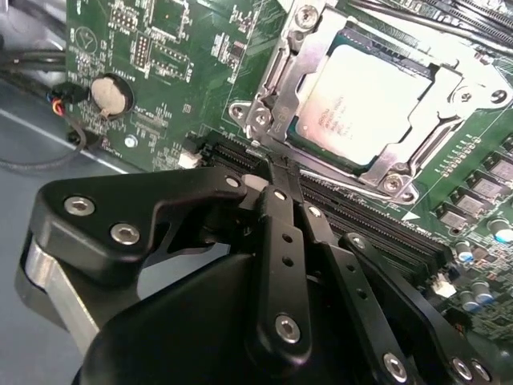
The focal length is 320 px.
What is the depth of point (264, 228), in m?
0.09
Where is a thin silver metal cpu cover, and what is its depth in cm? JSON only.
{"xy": [449, 104], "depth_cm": 12.6}
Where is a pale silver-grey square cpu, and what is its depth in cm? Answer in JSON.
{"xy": [365, 99], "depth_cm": 13.1}
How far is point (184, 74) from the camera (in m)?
0.15
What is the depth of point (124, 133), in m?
0.18
